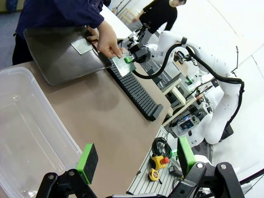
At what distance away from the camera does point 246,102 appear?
2921 mm

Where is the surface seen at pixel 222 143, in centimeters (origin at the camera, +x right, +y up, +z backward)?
(222.9, -105.1, -313.0)

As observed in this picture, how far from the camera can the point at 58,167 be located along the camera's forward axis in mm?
352

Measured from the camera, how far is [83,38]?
69.3cm

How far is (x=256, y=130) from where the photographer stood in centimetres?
236.8

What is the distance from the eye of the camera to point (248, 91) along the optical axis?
111.03 inches

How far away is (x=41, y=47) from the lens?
0.489 metres

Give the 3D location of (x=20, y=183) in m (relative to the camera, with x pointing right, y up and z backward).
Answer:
(-0.271, -0.201, -0.251)

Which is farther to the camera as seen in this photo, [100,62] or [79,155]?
[100,62]

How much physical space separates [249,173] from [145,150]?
817 mm

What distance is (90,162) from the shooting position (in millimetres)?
115

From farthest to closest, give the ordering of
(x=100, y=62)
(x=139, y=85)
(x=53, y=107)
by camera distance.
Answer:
(x=139, y=85)
(x=100, y=62)
(x=53, y=107)

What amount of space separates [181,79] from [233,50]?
163.9 centimetres

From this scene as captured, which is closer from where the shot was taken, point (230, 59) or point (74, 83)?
point (74, 83)

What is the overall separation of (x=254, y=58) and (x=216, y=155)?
2471 mm

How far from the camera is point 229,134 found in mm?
2963

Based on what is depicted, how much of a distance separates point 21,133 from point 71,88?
0.273 meters

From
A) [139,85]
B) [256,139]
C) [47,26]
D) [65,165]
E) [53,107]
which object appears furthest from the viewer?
[256,139]

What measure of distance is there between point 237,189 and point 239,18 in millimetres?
3770

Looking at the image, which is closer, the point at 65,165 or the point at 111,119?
the point at 65,165

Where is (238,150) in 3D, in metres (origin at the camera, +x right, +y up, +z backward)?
(2.293, -1.064, -2.511)

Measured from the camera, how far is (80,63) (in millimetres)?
614

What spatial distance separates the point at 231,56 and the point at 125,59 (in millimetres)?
3191
